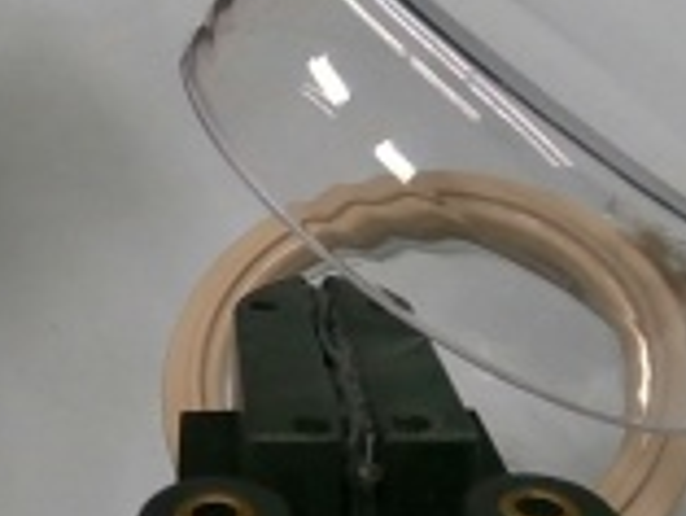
Query: From point <85, 251>, how far is point <338, 369>? Measure in cm. No need to be exact. Digits only.
Result: 21
Query: What depth does the camera see point <28, 391> at? Measure in cm. No need to be exact. Digits only.
Result: 25
Query: how far behind point <85, 251>, depth-wise, is point <10, 72>? Measure in cm. No need to be exact. Digits only.
Result: 6
Query: Report the depth difference of point <67, 404> with respect to point <277, 478>. Measure in cm. No need to be exact. Digits only.
Result: 18
